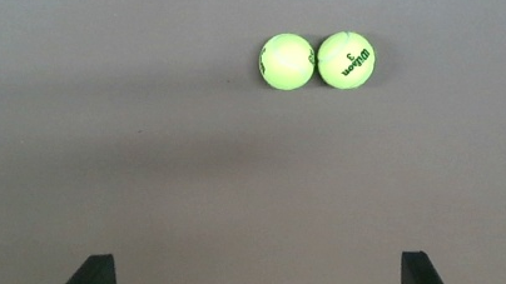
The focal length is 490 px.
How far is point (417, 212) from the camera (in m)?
0.65
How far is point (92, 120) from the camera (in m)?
0.64
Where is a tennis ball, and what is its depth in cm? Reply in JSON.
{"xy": [286, 55], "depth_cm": 56.0}
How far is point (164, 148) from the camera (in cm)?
64.4
